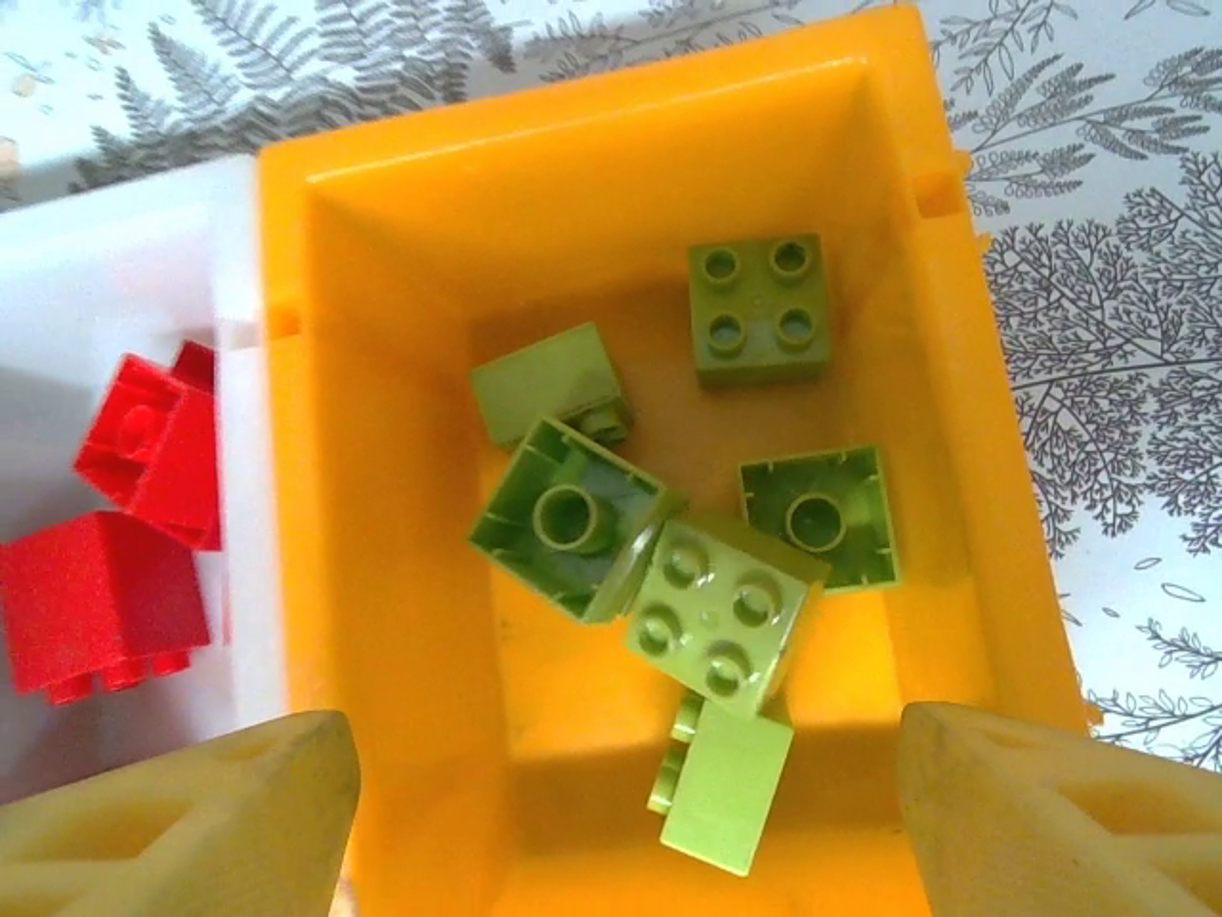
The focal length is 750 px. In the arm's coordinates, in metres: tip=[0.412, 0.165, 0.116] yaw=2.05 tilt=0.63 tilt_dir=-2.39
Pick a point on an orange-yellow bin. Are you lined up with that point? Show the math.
Orange-yellow bin: at (443, 237)
Where the gripper would land if lowered vertically: (676, 683)
Offset right in the picture ≈ -0.045 m
Offset up in the picture ≈ 0.091 m
Picture right, in the arm's axes = (cos(yaw), sin(yaw)) = (cos(2.05), sin(2.05)) = (-0.461, 0.887)
Picture up, in the arm's axes = (-sin(yaw), cos(yaw)) = (-0.887, -0.461)
Move = offset right · picture right + offset up · picture up = -0.045 · (-0.461, 0.887) + 0.091 · (-0.887, -0.461) = (-0.060, -0.082) m
Goal = tip + move = (0.412, 0.165) + (-0.060, -0.082) = (0.352, 0.083) m
Distance to move = √((-0.060)² + (-0.082)²) = 0.102 m
Lined up (within 0.02 m)? 0.102 ≥ 0.02, so no
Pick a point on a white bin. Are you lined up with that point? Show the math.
White bin: at (142, 266)
Where the gripper would land if lowered vertically: (676, 683)
Offset right in the picture ≈ -0.106 m
Offset up in the picture ≈ 0.085 m
Picture right, in the arm's axes = (cos(yaw), sin(yaw)) = (cos(2.05), sin(2.05)) = (-0.461, 0.887)
Picture up, in the arm's axes = (-sin(yaw), cos(yaw)) = (-0.887, -0.461)
Move = offset right · picture right + offset up · picture up = -0.106 · (-0.461, 0.887) + 0.085 · (-0.887, -0.461) = (-0.027, -0.133) m
Goal = tip + move = (0.412, 0.165) + (-0.027, -0.133) = (0.385, 0.032) m
Distance to move = √((-0.027)² + (-0.133)²) = 0.136 m
Lined up (within 0.02 m)? 0.136 ≥ 0.02, so no
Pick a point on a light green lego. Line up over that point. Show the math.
Light green lego: at (757, 291)
Where the gripper would land if lowered vertically: (676, 683)
Offset right in the picture ≈ 0.019 m
Offset up in the picture ≈ 0.087 m
Picture right, in the arm's axes = (cos(yaw), sin(yaw)) = (cos(2.05), sin(2.05)) = (-0.461, 0.887)
Picture up, in the arm's axes = (-sin(yaw), cos(yaw)) = (-0.887, -0.461)
Move = offset right · picture right + offset up · picture up = 0.019 · (-0.461, 0.887) + 0.087 · (-0.887, -0.461) = (-0.086, -0.023) m
Goal = tip + move = (0.412, 0.165) + (-0.086, -0.023) = (0.326, 0.142) m
Distance to move = √((-0.086)² + (-0.023)²) = 0.089 m
Already lined up (within 0.02 m)? 0.089 ≥ 0.02, so no
